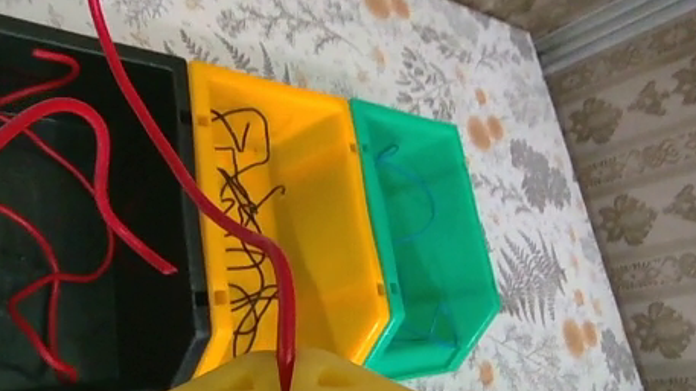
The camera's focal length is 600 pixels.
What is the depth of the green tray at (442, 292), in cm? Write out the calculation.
True span: about 18.1 cm
Edges: (419, 118), (435, 373)
Apparent span = sqrt((435 - 419)^2 + (373 - 118)^2) = 256 px
Depth = focal length * true span / apparent span = 600 * 18.1 / 256 = 42.4 cm
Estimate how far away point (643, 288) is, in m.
0.748
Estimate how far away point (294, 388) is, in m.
0.077
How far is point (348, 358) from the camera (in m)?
0.341
